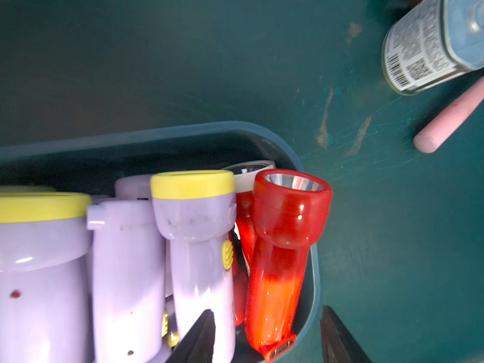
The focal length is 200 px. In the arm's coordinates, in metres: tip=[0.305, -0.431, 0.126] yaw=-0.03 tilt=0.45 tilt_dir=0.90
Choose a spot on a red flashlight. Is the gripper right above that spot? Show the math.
Red flashlight: at (281, 251)
Going straight down, the gripper lands at: (251, 269)
Error right in the picture ≈ 0.015 m
Error up in the picture ≈ 0.015 m
Picture right, in the arm's axes = (cos(yaw), sin(yaw)) = (cos(-0.03), sin(-0.03)) = (1.000, -0.030)
Picture up, in the arm's axes = (-sin(yaw), cos(yaw)) = (0.030, 1.000)
Move = error right · picture right + error up · picture up = 0.015 · (1.000, -0.030) + 0.015 · (0.030, 1.000) = (0.015, 0.015) m
Goal = tip + move = (0.305, -0.431) + (0.015, 0.015) = (0.320, -0.416) m
Length of the move = √(0.015² + 0.015²) = 0.021 m
Lined up (within 0.02 m)? 0.021 ≥ 0.02, so no
